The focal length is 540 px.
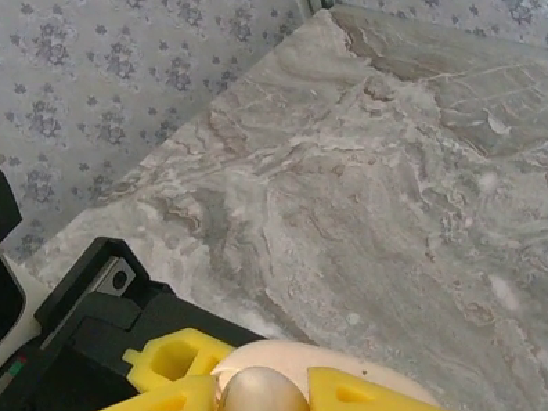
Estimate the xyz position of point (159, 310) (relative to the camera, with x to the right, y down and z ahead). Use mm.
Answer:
(-31, 29, 148)

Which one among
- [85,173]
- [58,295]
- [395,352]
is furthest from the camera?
[85,173]

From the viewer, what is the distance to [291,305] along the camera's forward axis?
46.4 centimetres

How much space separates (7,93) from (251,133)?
10.88 inches

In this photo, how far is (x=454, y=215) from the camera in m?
0.469

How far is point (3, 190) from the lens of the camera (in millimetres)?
123

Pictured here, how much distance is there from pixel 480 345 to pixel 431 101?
274 millimetres

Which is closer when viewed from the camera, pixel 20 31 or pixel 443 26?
pixel 20 31

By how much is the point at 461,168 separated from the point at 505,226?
0.076 meters

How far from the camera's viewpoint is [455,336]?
0.401 metres

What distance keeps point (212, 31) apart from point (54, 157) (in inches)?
10.52

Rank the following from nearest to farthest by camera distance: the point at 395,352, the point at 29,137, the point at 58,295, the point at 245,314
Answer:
the point at 58,295 < the point at 395,352 < the point at 245,314 < the point at 29,137

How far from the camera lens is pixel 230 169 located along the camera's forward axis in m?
0.605

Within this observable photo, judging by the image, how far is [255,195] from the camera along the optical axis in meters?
0.565

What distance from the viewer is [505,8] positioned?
1.928 feet

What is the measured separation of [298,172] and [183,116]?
256 millimetres

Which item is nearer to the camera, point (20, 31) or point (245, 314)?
point (245, 314)

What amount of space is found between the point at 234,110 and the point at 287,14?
215mm

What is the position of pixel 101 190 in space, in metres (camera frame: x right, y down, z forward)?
(-0.231, -0.020, 0.716)

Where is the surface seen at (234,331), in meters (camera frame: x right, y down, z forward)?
(-0.010, 0.033, 0.143)

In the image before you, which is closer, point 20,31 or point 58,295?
point 58,295

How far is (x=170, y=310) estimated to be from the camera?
0.484 ft

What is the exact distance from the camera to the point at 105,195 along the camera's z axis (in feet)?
2.137
